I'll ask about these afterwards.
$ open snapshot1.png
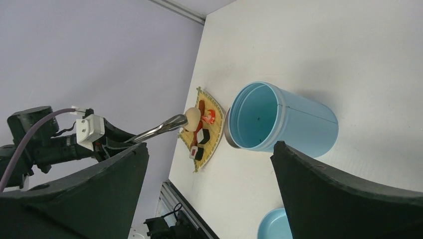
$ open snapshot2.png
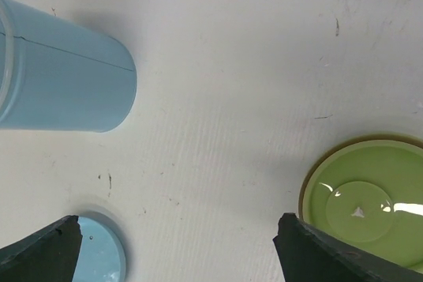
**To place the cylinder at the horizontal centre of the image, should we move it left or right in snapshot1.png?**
Left

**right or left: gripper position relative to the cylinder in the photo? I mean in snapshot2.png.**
Right

